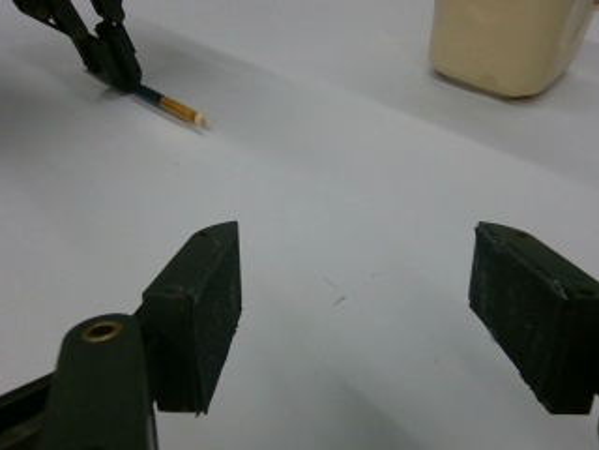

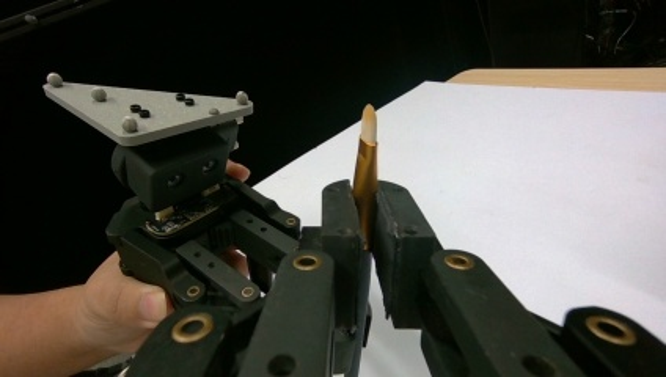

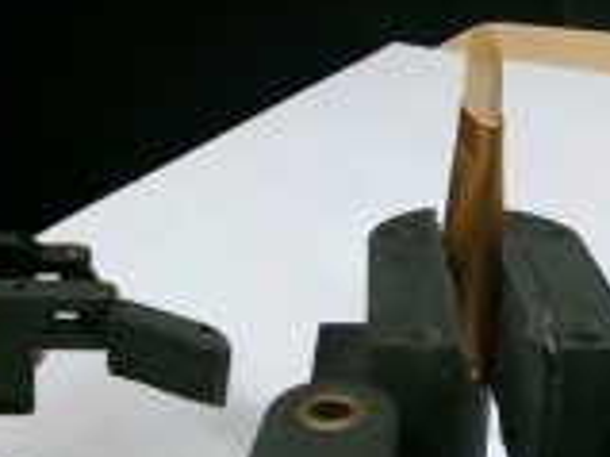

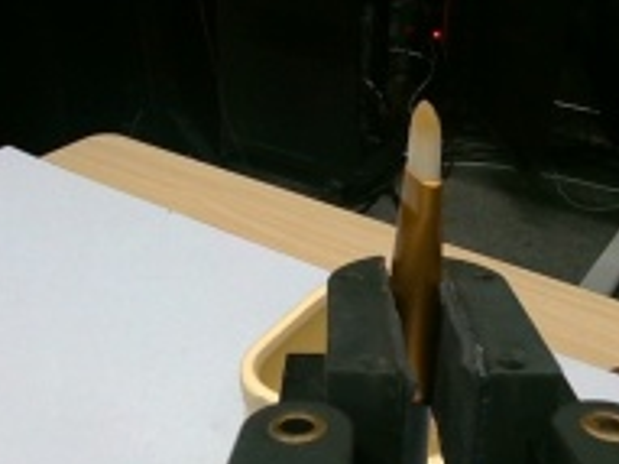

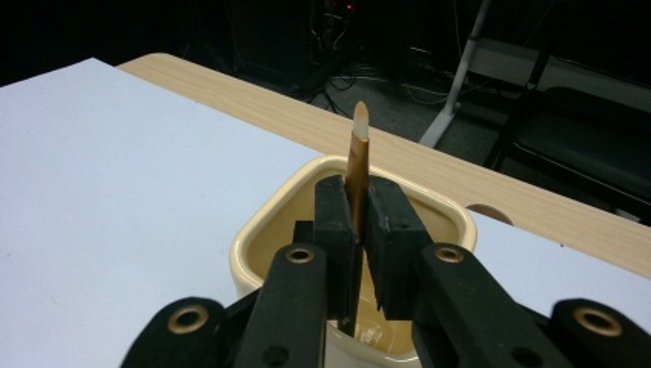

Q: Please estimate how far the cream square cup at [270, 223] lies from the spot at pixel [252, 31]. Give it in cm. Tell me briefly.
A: 154.5 cm
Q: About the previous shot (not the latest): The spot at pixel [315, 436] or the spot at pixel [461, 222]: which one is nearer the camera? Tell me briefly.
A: The spot at pixel [315, 436], by the look of it.
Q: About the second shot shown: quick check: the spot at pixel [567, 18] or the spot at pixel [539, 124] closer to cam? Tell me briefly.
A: The spot at pixel [539, 124] is in front.
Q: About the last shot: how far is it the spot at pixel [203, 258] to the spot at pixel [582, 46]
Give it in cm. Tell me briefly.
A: Estimated: 78.2 cm.
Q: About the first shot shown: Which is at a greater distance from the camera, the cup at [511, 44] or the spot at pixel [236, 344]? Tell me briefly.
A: The cup at [511, 44] sits farther back.
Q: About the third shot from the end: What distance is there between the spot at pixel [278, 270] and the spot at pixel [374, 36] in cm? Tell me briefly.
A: approx 134.9 cm
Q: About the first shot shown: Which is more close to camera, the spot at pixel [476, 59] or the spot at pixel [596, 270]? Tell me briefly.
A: That would be the spot at pixel [596, 270].
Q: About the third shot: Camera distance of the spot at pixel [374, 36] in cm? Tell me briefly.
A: 170.7 cm or so.
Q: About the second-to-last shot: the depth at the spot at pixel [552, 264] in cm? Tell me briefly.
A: Maybe 160.3 cm.
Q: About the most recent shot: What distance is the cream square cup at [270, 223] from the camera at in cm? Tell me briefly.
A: Close to 14.0 cm.
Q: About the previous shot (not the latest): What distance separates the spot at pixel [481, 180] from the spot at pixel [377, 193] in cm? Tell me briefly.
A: It's about 33.1 cm.
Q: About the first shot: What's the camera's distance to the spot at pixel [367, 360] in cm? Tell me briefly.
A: 14.2 cm or so.
